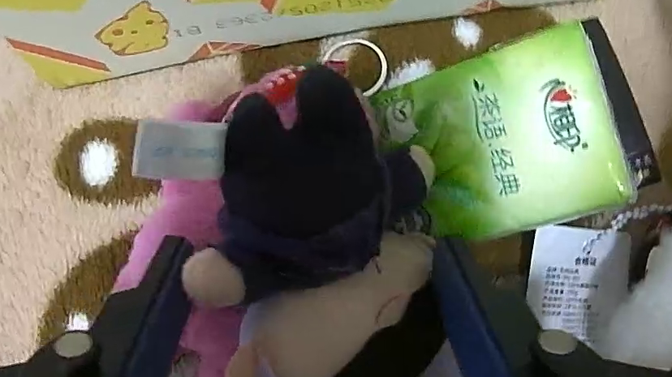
Looking at the gripper camera image, is the white paper tag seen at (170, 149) wider than 2.9 cm? Answer yes or no.
Answer: No
From the camera's view, to reach the green tissue pack, which way must the white paper tag travel horizontally?
Answer: Right
